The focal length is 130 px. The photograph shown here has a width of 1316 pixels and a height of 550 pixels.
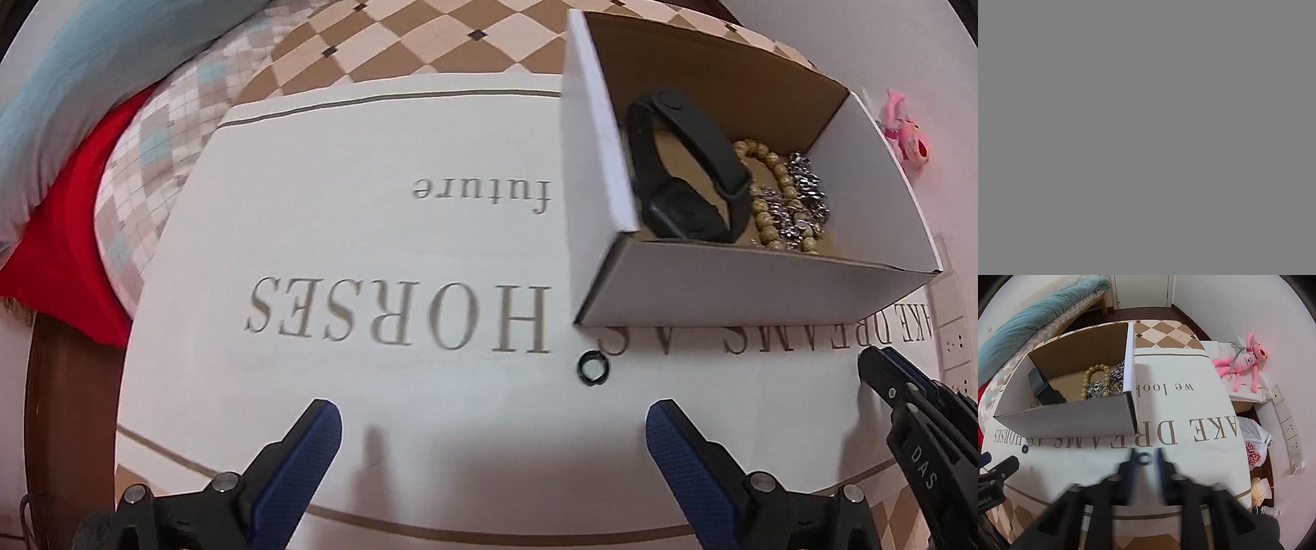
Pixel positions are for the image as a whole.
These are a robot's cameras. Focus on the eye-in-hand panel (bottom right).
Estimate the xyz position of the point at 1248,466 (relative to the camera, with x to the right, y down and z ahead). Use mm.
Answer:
(128, 59, 118)

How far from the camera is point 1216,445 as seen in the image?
0.431ft

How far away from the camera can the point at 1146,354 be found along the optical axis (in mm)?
202

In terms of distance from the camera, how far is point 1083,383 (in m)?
0.164

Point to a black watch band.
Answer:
[1043, 389]

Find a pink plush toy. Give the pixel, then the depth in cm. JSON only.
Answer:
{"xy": [1244, 359], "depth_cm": 46.9}

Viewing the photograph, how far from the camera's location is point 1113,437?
13.8 centimetres

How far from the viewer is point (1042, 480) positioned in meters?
0.110

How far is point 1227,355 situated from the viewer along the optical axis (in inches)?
23.12

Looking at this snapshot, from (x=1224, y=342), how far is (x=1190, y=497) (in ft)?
3.508

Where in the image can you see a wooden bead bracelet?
(1090,373)

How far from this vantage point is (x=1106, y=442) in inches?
5.35

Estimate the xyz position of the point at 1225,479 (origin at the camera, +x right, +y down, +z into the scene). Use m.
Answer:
(0.089, 0.067, 0.114)

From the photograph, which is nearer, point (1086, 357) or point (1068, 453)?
point (1068, 453)

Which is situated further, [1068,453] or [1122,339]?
[1122,339]

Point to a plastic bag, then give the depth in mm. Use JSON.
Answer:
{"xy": [1253, 444], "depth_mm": 399}

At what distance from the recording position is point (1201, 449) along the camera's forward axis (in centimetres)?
13.0

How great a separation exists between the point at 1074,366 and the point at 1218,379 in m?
0.232

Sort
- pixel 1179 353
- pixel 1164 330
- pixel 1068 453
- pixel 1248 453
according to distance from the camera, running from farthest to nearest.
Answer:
pixel 1248 453, pixel 1164 330, pixel 1179 353, pixel 1068 453

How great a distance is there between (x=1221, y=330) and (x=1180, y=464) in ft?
3.554

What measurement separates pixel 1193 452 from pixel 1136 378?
122 millimetres

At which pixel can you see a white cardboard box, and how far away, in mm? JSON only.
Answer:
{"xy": [1066, 421], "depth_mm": 99}
